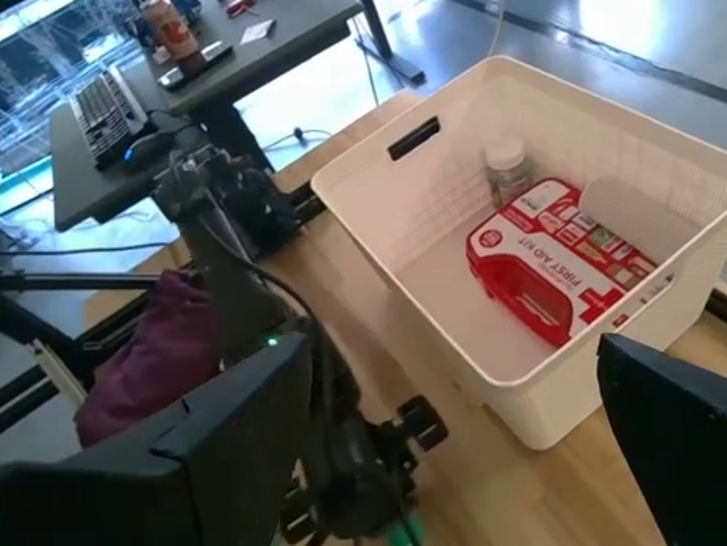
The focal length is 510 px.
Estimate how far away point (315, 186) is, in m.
0.60
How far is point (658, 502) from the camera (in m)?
0.08
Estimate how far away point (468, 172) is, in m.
0.73
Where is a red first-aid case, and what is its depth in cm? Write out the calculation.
Location: (552, 263)
Edges: (507, 307), (593, 221)
Size in pixels = sqrt((593 - 507)^2 + (307 - 221)^2) = 122 px
Real size: about 14.6 cm
Depth = focal length * real size / size in pixels = 510 * 14.6 / 122 = 61.0 cm
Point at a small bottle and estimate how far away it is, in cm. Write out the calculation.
Location: (507, 163)
Edges: (486, 175), (531, 165)
Size in pixels = sqrt((531 - 486)^2 + (175 - 165)^2) = 46 px
Real size: about 6.1 cm
Depth = focal length * real size / size in pixels = 510 * 6.1 / 46 = 67.6 cm
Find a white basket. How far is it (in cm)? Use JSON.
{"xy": [671, 186], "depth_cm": 52.4}
